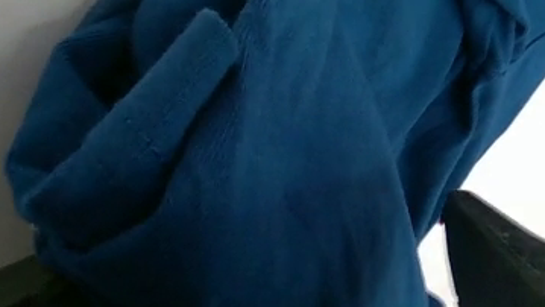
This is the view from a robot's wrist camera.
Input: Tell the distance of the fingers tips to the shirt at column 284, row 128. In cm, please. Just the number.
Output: 4.4
